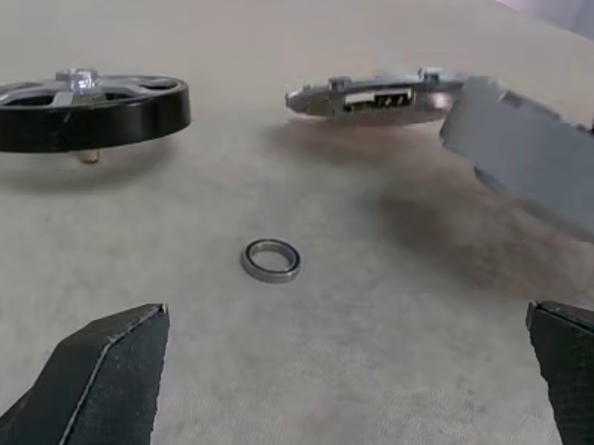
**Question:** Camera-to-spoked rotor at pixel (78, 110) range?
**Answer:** Approximately 182 mm.

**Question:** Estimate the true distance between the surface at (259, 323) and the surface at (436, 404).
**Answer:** roughly 52 mm

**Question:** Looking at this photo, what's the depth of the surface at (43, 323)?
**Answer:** I'd estimate 145 mm.

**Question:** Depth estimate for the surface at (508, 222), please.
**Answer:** That's 231 mm.

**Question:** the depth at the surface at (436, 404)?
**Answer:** The depth is 148 mm.

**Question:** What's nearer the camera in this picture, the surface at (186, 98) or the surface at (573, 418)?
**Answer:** That would be the surface at (573, 418).

